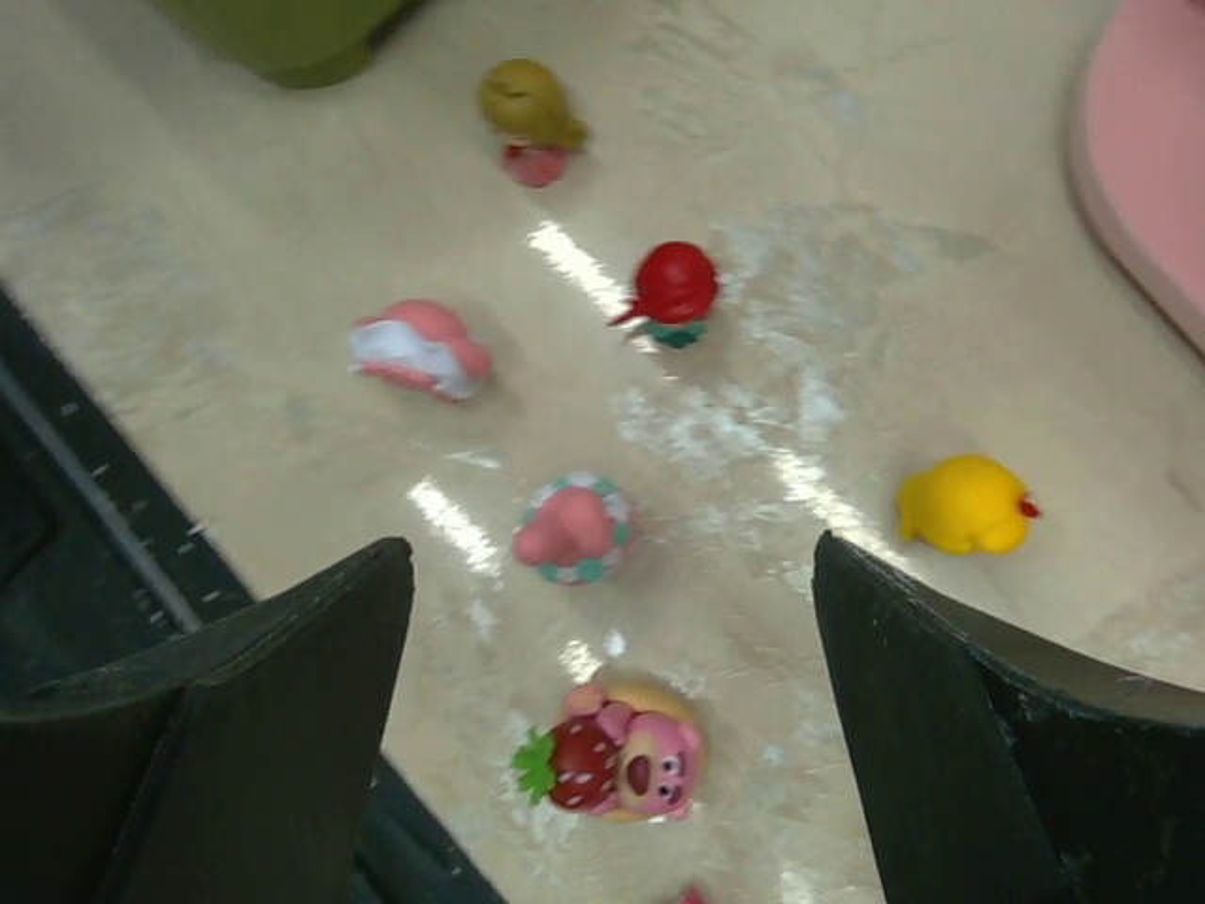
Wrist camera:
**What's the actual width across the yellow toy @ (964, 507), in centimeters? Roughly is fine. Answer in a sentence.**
The estimated width of the yellow toy @ (964, 507) is 5 centimeters.

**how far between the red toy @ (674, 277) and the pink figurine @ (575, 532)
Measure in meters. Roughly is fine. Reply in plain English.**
Straight-line distance, the red toy @ (674, 277) to the pink figurine @ (575, 532): 0.10 meters.

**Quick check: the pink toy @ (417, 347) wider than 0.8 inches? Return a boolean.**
True

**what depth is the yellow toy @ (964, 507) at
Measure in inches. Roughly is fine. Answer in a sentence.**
The yellow toy @ (964, 507) is at a depth of 10 inches.

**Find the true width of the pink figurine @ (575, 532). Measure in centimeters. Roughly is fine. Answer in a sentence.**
Edge to edge, the pink figurine @ (575, 532) spans 4 centimeters.

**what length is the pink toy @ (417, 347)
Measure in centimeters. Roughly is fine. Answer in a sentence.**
The length of the pink toy @ (417, 347) is about 5 centimeters.

